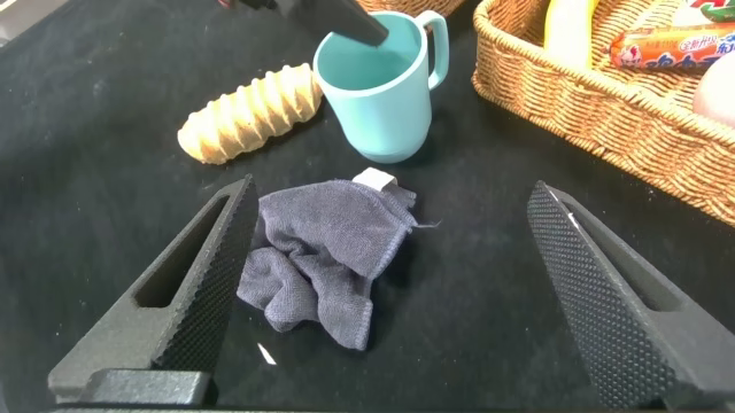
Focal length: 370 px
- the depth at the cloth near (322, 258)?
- 0.260 m.
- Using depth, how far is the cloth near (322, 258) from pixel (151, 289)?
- 0.177 m.
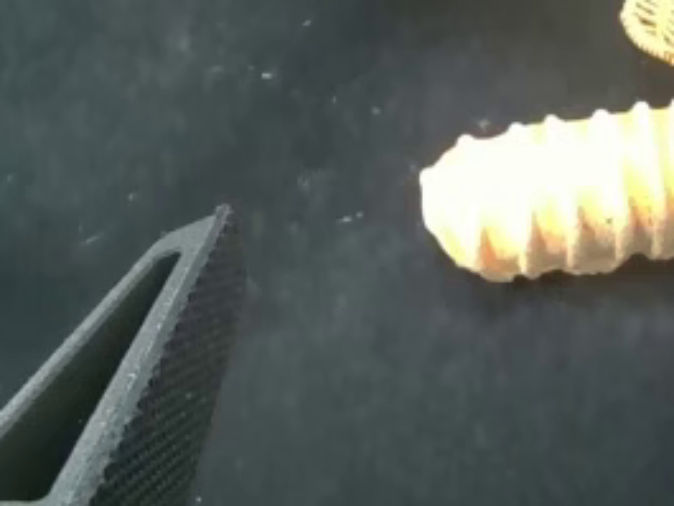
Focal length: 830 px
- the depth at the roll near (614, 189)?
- 0.293 m.
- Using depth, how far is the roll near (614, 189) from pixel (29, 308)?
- 0.265 m.
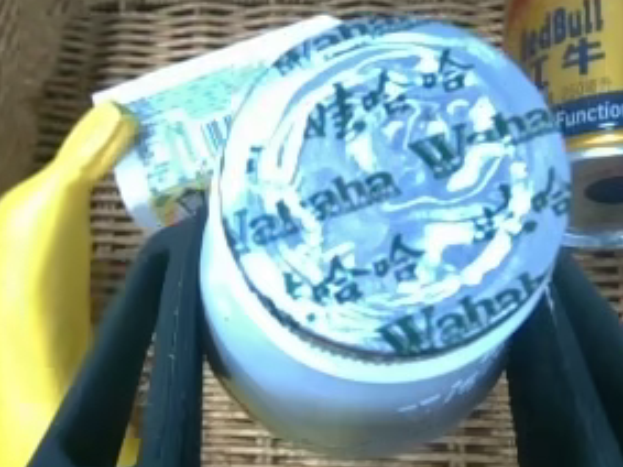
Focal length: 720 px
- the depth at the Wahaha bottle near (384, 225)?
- 0.077 m.
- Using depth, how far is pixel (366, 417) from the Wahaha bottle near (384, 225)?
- 0.025 m.
